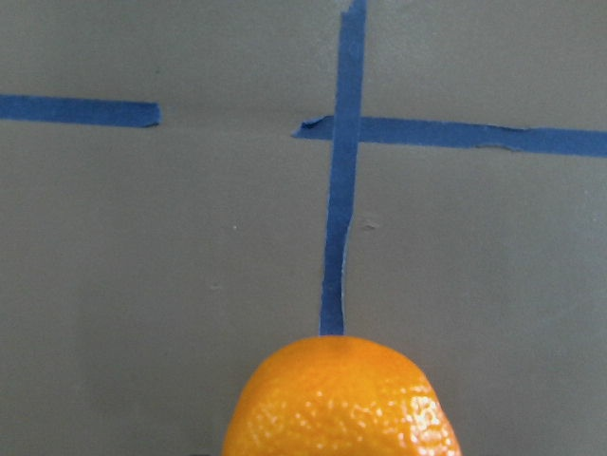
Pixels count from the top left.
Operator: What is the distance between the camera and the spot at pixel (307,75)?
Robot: 0.170 m.
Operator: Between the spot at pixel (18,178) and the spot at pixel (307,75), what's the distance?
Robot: 0.119 m.
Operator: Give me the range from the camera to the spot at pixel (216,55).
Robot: 0.170 m.
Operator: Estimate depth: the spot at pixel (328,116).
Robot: 0.170 m.
